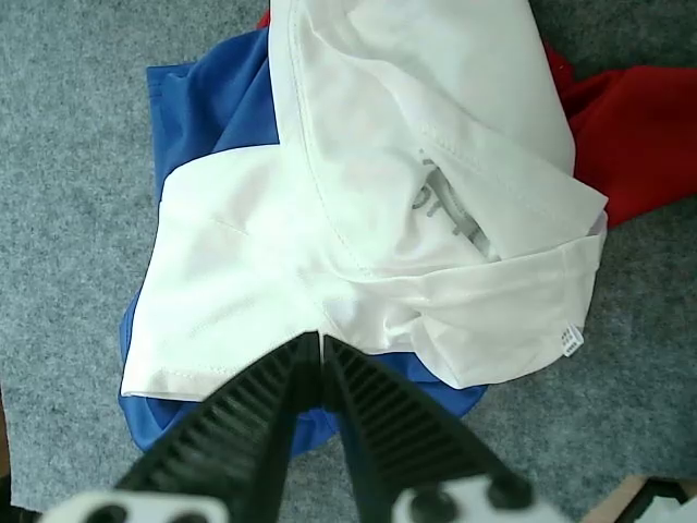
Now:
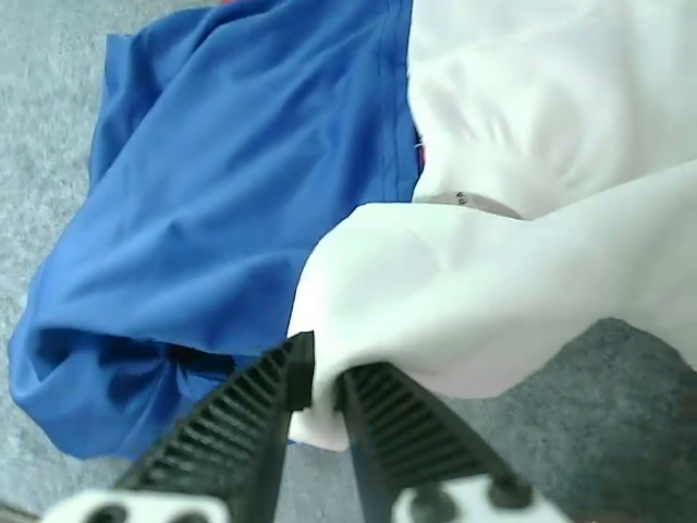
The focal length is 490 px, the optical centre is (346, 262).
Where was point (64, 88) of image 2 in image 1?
[110, 127]
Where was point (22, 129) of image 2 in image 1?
[74, 173]
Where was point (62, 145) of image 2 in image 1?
[119, 186]
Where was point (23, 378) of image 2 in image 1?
[143, 426]
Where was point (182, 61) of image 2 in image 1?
[240, 94]
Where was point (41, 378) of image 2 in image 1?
[163, 427]
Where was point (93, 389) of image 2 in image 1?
hidden
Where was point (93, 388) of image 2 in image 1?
hidden
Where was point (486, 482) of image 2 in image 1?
on the gripper
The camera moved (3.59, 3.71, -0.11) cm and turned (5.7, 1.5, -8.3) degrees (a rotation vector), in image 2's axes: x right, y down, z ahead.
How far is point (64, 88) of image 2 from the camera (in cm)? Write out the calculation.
In image 1: (110, 127)
Lens distortion: small
Corrected for the turn = (110, 127) rotated by (-5.7, -1.5, 8.3) degrees = (119, 144)
Disparity in y = 144 − 88 = 56 px
Pixels from centre = 144 − 262 = -118 px
Depth = (focal length × move down − pixels from centre × move ahead) / disparity = (490 × 3.71 − (-118) × (-0.11)) / 56 = (1817.9 − 12.98) / 56 = 1804.92 / 56 = 32.2 cm
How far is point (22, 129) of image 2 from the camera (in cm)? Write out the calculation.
In image 1: (74, 173)
Lens distortion: small
Corrected for the turn = (74, 173) rotated by (-5.7, -1.5, 8.3) degrees = (74, 183)
Disparity in y = 183 − 129 = 54 px
Pixels from centre = 183 − 262 = -79 px
Depth = (focal length × move down − pixels from centre × move ahead) / disparity = (490 × 3.71 − (-79) × (-0.11)) / 54 = (1817.9 − 8.69) / 54 = 1809.21 / 54 = 33.5 cm
